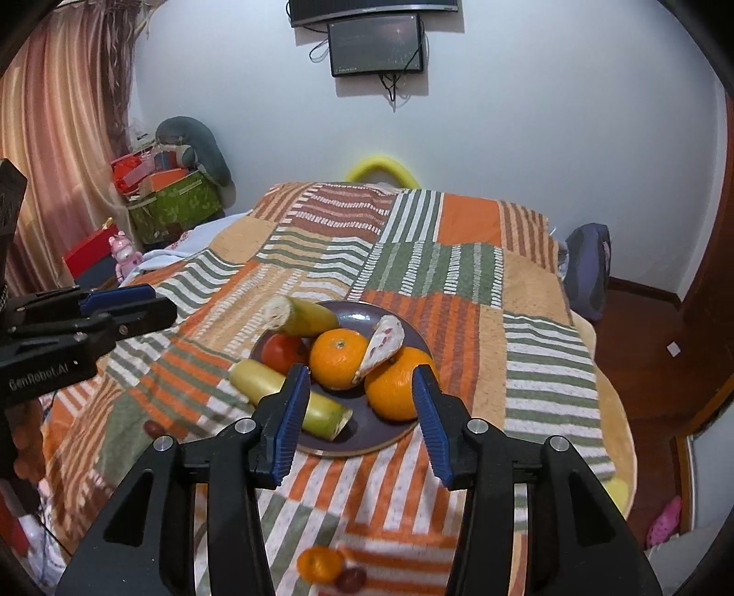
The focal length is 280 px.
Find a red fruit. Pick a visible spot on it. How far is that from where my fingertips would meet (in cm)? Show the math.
Where the fingertips would meet: pixel (360, 382), depth ≈ 12.9 cm
Red fruit: pixel (285, 351), depth ≈ 26.0 cm
Forward = object depth - fingertip depth = 26.0 - 12.9 = 13.1 cm
Right of the fingertips ≈ -7.0 cm
Down from the fingertips ≈ 0.8 cm
Total distance = √(forward² + right² + down²) = √(13.1² + (-7.0)² + 0.8²) = 14.9 cm
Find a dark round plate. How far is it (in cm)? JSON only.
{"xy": [415, 337], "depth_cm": 31.0}
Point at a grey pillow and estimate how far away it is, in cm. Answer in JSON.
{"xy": [202, 151], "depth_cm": 123.3}
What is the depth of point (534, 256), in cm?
41.4
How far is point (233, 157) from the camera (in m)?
1.360
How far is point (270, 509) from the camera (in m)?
0.182
